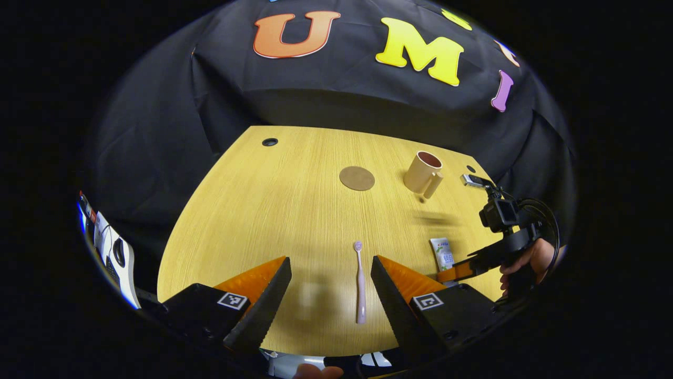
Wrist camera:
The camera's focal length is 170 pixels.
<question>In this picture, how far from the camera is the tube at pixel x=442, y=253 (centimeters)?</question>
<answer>About 21.3 centimeters.</answer>
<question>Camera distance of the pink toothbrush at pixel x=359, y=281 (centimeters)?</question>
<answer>About 19.3 centimeters.</answer>
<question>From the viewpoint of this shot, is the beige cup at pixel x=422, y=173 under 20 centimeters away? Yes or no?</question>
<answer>No.</answer>
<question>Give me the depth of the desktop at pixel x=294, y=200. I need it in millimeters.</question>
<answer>About 286 millimeters.</answer>
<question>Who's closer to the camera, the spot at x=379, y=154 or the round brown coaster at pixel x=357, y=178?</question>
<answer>The round brown coaster at pixel x=357, y=178.</answer>
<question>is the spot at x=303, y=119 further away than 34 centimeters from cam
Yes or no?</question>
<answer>Yes.</answer>
